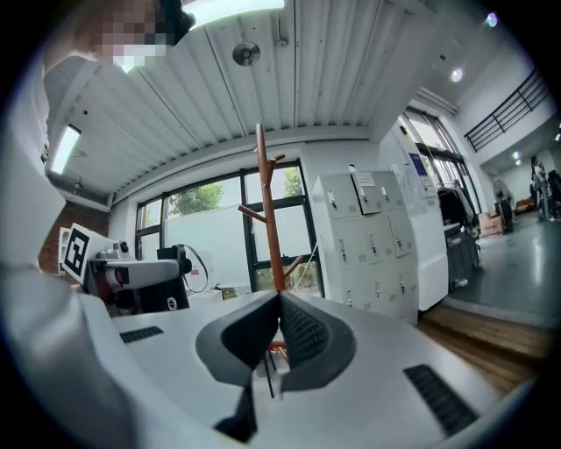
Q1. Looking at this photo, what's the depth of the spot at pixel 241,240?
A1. Roughly 73.8 inches.

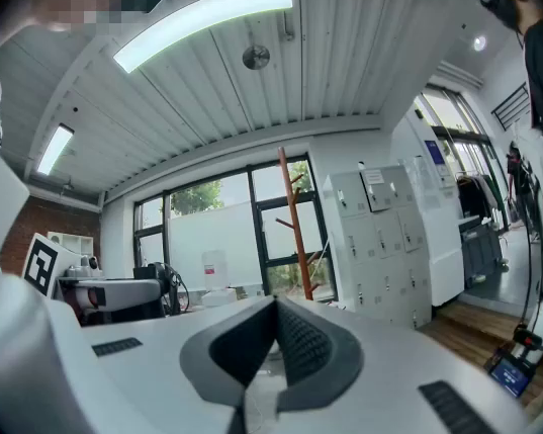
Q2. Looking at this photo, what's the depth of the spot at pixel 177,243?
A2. Roughly 92.5 inches.

